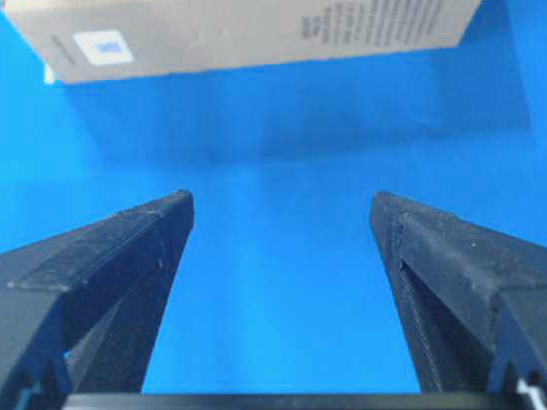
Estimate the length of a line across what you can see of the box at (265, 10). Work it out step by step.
Actual size ≈ 20.9 cm
Edges: (4, 10), (475, 10)
Size in the image = 475 - 4 = 471 px
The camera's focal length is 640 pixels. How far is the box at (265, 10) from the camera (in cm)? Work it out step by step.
Depth = focal length × actual size / size in the image = 640 × 20.9 / 471 = 28.4 cm
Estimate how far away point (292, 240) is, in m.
0.31
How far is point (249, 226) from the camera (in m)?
0.31
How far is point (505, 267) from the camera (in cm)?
9.5
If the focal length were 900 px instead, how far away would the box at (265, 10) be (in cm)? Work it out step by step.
Depth = focal length × actual size / size in the image = 900 × 20.9 / 471 = 39.9 cm
